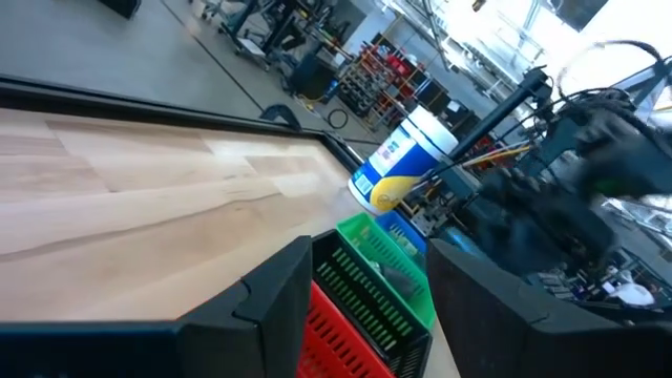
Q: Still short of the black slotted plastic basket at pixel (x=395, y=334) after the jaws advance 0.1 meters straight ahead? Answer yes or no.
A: yes
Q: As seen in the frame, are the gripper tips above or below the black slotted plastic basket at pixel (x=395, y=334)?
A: In the frame, the gripper tips are above the black slotted plastic basket at pixel (x=395, y=334).
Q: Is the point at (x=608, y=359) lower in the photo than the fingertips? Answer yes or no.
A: Yes.
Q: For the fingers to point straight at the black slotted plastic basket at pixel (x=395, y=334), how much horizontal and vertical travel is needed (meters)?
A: Lining up the fingers on the black slotted plastic basket at pixel (x=395, y=334) means moving them 0.049 meters to the right and 0.208 meters down.
